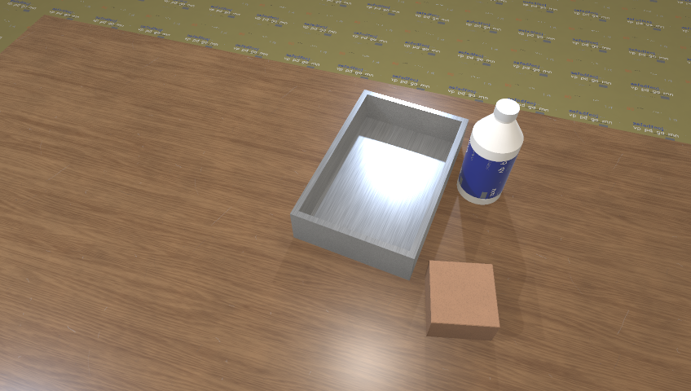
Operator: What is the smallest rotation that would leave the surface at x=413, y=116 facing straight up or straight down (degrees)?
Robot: 90
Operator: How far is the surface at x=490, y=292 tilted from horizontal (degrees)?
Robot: 0
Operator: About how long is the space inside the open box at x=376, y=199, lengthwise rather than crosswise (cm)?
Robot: 25
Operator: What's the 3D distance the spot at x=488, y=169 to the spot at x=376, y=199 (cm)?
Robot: 17
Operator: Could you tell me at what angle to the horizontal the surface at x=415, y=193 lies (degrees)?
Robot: 0
